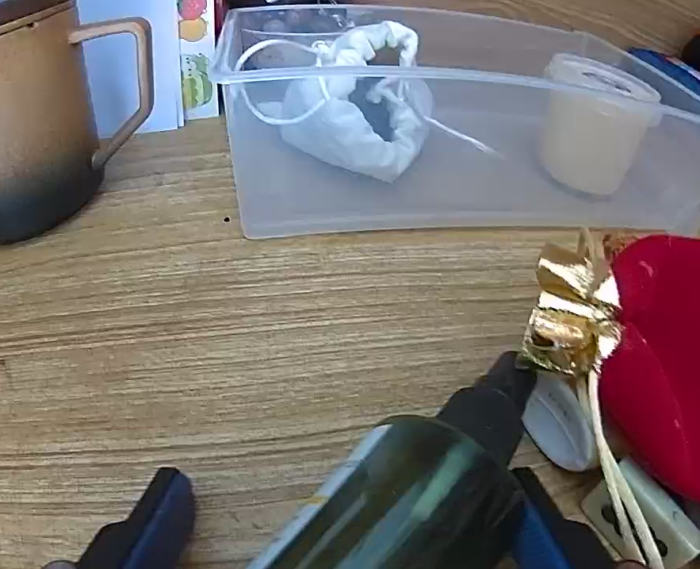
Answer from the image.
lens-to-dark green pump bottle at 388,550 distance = 74 millimeters.
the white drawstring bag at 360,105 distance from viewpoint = 165 millimeters.
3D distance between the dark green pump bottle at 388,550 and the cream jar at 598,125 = 187 millimeters.
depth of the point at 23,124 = 165 millimeters.
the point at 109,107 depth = 274 millimeters.
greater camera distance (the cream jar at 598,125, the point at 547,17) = The point at 547,17.
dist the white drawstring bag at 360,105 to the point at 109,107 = 199 millimeters.
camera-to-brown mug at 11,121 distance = 161 millimeters.
